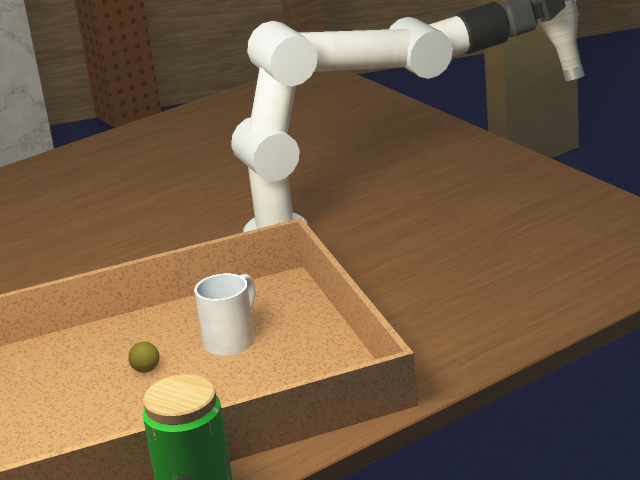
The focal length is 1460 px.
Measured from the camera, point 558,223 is seven feet away.
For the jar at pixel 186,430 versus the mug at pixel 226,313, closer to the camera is the jar.
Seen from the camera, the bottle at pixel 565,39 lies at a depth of seven feet.
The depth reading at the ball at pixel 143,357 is six feet.
